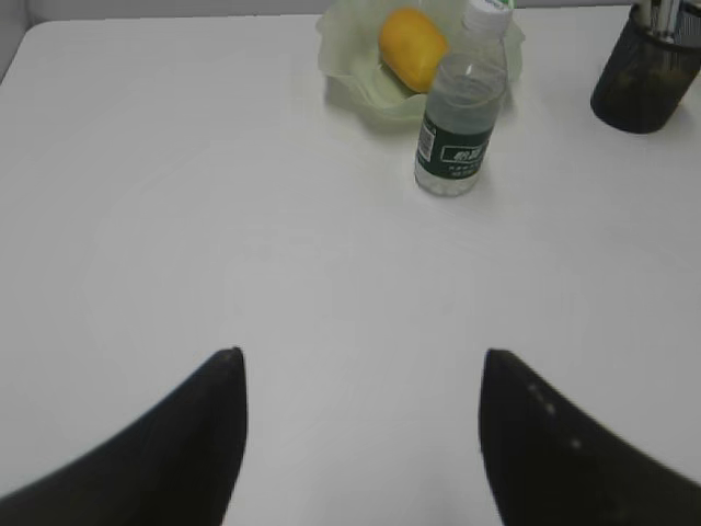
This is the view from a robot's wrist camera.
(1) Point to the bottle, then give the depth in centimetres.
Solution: <460, 109>, 40.2 centimeters
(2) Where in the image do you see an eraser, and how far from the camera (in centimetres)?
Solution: Eraser not visible.
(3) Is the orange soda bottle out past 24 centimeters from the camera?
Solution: Not in this picture.
